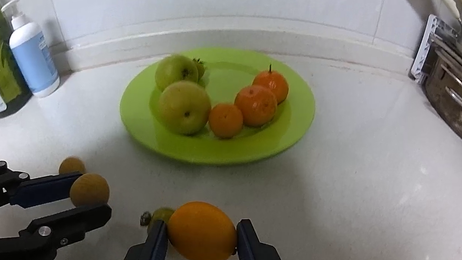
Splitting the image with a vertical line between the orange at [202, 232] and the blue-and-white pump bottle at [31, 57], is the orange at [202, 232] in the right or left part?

right

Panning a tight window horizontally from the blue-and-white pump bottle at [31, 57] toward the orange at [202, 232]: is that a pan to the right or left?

right

